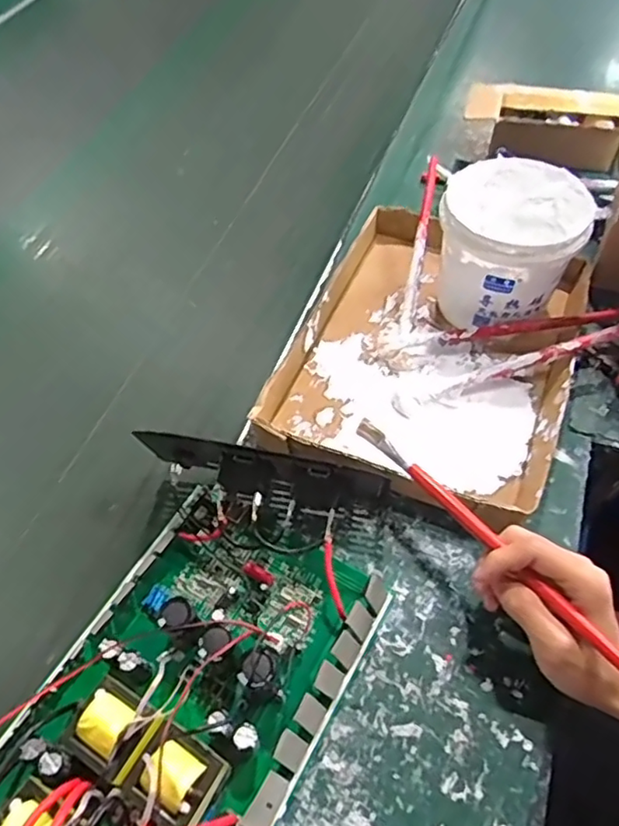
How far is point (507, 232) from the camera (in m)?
0.499
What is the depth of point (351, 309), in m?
0.538
